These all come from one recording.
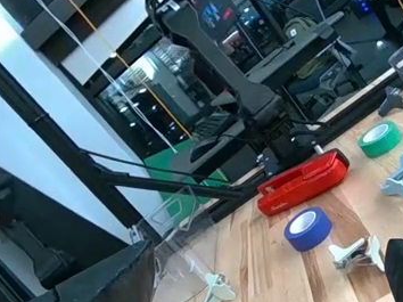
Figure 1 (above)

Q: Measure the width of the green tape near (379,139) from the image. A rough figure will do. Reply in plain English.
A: To fit around the green tape near (379,139), the fingers should spread 6 centimetres.
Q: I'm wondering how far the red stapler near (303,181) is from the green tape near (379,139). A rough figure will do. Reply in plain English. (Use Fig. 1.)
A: The distance of the green tape near (379,139) from the red stapler near (303,181) is about 13 centimetres.
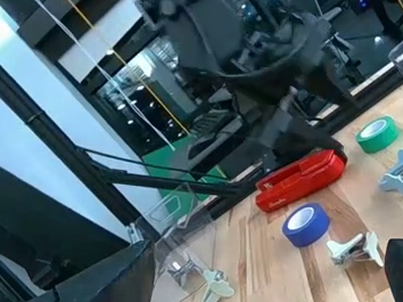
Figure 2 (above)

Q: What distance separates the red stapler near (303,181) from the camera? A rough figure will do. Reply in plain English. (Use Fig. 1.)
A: The red stapler near (303,181) lies at roughly 60 centimetres from the camera.
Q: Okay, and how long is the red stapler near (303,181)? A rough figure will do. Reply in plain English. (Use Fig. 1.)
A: A ruler laid along the red stapler near (303,181) would read about 17 centimetres.
